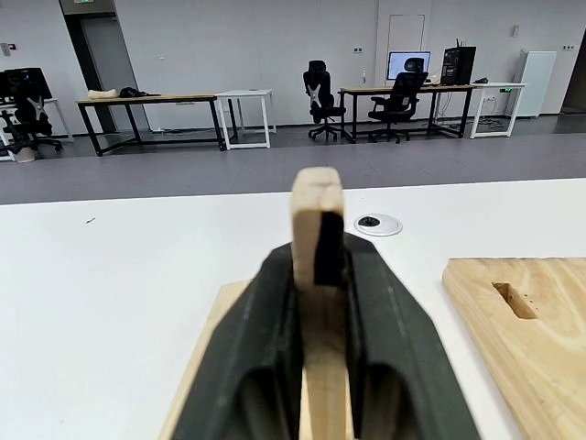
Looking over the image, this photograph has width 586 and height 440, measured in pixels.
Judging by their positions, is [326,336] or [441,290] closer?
[326,336]

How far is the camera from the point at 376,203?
1.184 feet

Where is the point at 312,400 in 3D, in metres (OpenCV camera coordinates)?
(0.002, 0.052, 0.086)

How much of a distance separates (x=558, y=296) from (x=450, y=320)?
2.48 inches

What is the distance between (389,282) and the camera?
0.066 m

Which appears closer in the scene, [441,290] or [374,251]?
[374,251]

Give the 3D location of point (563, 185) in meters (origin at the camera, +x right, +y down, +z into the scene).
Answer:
(0.372, -0.071, 0.401)

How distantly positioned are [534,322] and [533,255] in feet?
0.461

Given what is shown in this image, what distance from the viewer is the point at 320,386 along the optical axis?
8.3 cm

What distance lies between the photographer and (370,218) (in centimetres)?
32.6

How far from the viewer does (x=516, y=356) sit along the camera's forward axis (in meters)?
0.136

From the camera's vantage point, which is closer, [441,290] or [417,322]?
[417,322]

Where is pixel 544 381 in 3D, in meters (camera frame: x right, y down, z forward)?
(0.107, 0.067, 0.124)

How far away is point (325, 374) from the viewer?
81 mm

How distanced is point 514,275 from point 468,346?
61 millimetres

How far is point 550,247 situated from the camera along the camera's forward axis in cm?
27.2

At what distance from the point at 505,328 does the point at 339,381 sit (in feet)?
0.393

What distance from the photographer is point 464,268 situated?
19.6 centimetres

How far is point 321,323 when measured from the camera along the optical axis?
0.072 metres
